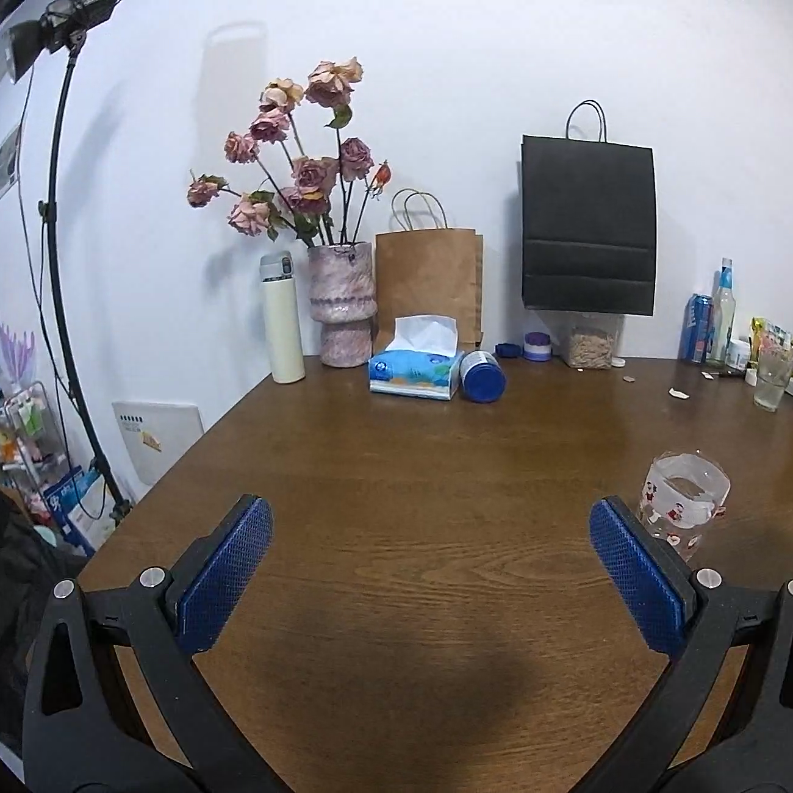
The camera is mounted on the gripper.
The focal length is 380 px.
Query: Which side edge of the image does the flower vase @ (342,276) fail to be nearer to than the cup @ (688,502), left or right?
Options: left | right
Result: right
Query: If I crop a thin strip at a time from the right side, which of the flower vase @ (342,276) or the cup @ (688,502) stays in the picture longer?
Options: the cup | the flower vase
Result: the flower vase
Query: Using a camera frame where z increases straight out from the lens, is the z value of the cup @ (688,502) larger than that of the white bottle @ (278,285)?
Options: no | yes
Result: no
